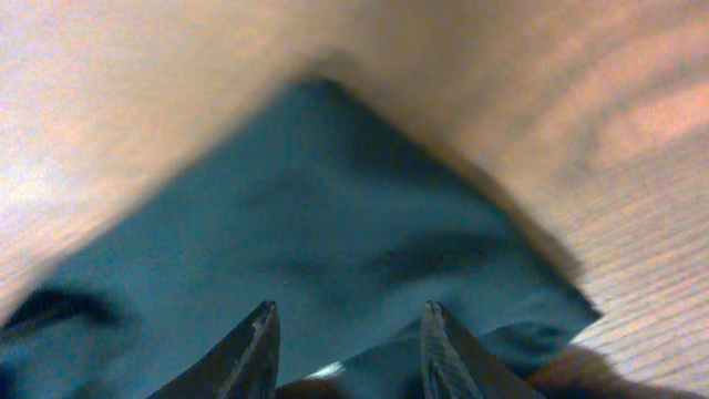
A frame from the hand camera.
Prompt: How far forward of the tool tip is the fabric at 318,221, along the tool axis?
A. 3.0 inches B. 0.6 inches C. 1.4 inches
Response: A

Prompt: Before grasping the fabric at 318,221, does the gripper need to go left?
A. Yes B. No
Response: A

